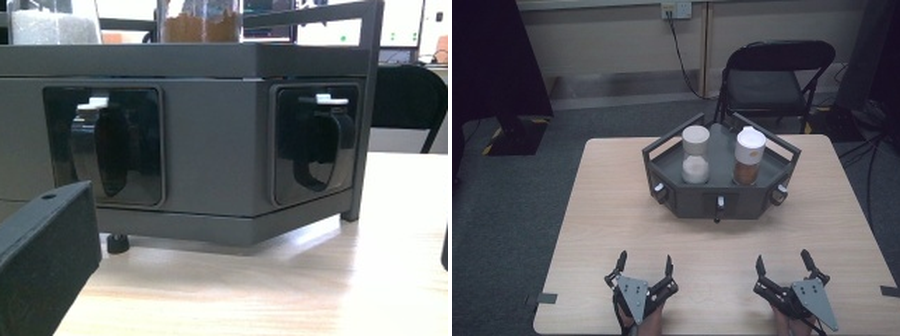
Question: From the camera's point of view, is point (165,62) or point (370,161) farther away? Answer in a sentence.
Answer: Point (370,161) is the farther one.

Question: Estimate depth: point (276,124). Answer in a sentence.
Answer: It's 0.176 meters away.

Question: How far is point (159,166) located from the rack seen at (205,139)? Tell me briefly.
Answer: approx 0.029 meters

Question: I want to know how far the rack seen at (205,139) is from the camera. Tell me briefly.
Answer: Estimated at 0.179 meters.

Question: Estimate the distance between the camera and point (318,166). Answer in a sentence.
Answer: I'd say 0.192 meters.

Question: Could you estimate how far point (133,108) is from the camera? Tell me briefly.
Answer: 0.183 meters from the camera.

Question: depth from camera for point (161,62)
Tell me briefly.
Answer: 0.176 meters, roughly.

